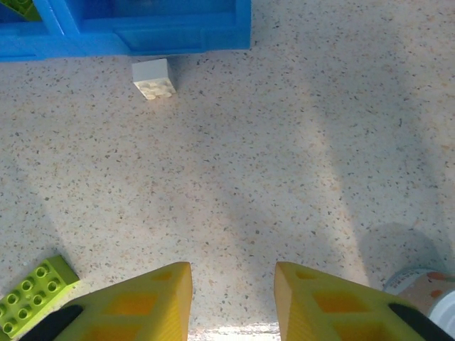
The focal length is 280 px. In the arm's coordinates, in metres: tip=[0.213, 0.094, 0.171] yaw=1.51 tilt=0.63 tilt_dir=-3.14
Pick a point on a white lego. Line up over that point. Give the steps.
White lego: pixel (152, 77)
Going straight down, the gripper lands at: (240, 242)
Gap right in the image ≈ -0.075 m
Gap up in the image ≈ 0.144 m
Image right, in the arm's axes = (cos(yaw), sin(yaw)) = (cos(1.51), sin(1.51)) = (0.061, 0.998)
Image up, in the arm's axes = (-sin(yaw), cos(yaw)) = (-0.998, 0.061)
Move = gap right · image right + gap up · image up = -0.075 · (0.061, 0.998) + 0.144 · (-0.998, 0.061) = (-0.148, -0.066) m
Goal = tip + move = (0.213, 0.094) + (-0.148, -0.066) = (0.065, 0.028) m
Length of the move = √((-0.148)² + (-0.066)²) = 0.162 m
Lined up before the move (within 0.02 m)? 0.162 ≥ 0.02, so no
